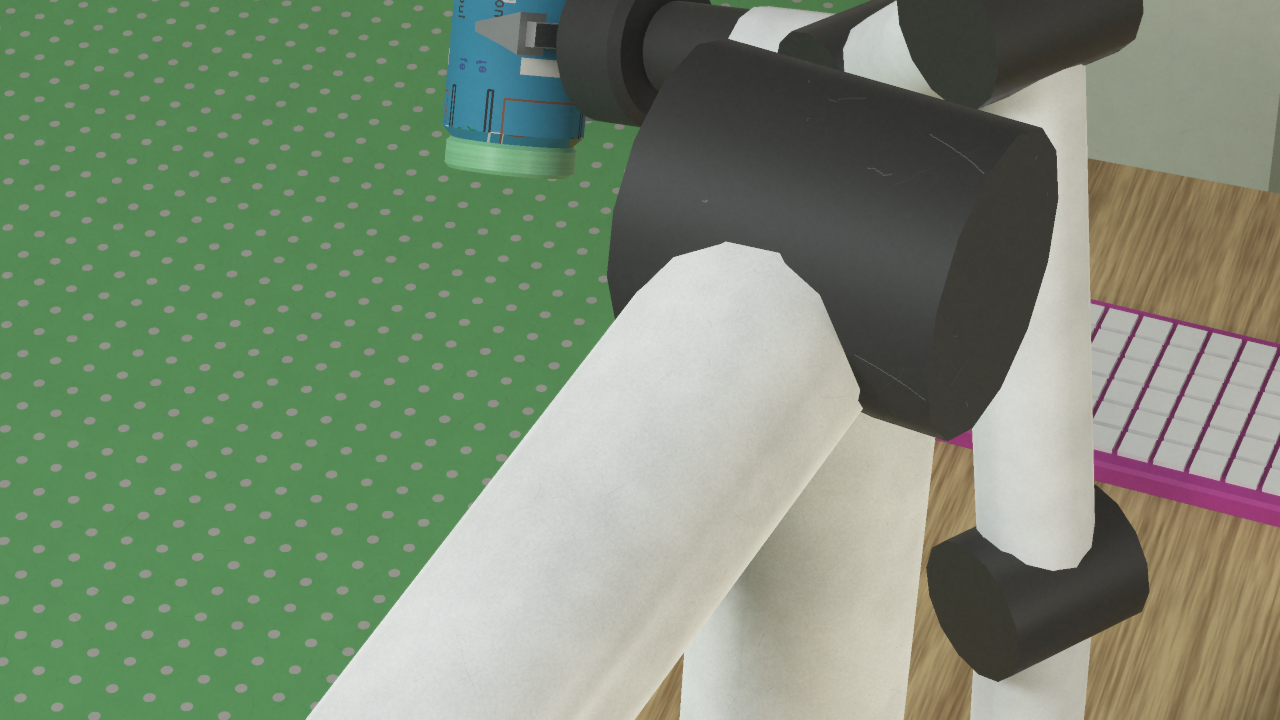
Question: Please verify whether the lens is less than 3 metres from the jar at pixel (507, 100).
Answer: yes

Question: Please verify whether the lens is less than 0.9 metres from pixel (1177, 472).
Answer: no

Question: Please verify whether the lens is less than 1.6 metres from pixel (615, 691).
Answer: yes

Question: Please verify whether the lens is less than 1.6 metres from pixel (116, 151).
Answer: no

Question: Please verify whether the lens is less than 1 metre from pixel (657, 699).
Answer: no

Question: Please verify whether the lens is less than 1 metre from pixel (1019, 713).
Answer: no

